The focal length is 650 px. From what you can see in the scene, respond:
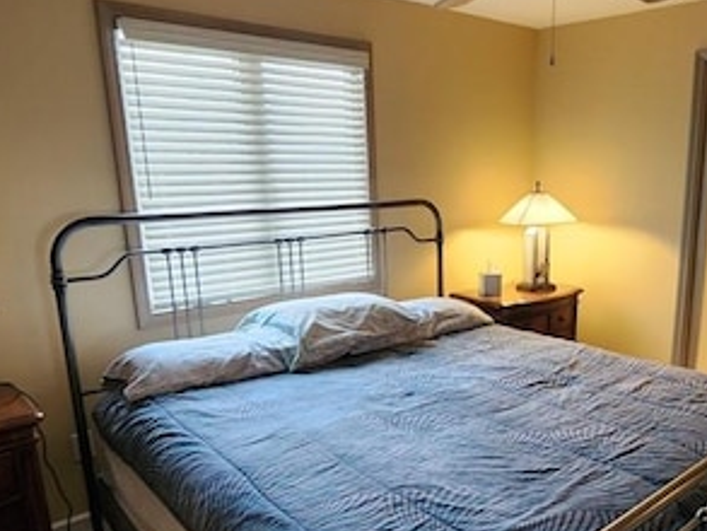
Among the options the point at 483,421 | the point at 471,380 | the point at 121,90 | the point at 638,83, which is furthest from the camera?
the point at 638,83

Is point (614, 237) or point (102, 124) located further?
point (614, 237)

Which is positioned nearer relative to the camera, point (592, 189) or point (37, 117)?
point (37, 117)

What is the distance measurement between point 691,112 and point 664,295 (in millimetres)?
1112

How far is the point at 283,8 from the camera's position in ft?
11.0

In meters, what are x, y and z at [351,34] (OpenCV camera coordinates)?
(0.03, -1.18, 3.58)

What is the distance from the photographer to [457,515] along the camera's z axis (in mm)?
1507

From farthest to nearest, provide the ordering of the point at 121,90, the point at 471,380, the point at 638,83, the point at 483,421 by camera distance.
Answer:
the point at 638,83
the point at 121,90
the point at 471,380
the point at 483,421

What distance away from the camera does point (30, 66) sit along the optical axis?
281 centimetres

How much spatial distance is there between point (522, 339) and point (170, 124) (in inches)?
73.7

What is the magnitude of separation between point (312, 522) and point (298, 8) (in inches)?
103

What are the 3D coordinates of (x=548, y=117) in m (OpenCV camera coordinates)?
(1.38, -1.01, 4.42)

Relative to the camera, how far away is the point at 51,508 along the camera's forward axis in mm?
2912

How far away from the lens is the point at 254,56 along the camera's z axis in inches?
130

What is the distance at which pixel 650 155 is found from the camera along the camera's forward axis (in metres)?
3.83

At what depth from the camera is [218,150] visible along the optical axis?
10.7ft

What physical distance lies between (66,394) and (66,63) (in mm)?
1315

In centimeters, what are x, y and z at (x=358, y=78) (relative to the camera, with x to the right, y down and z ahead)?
(7, -97, 364)

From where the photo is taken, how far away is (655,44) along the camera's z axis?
12.3ft

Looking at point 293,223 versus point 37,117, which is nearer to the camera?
point 37,117

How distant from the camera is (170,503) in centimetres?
201

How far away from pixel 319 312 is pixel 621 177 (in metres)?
2.27

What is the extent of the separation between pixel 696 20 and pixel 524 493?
10.4ft
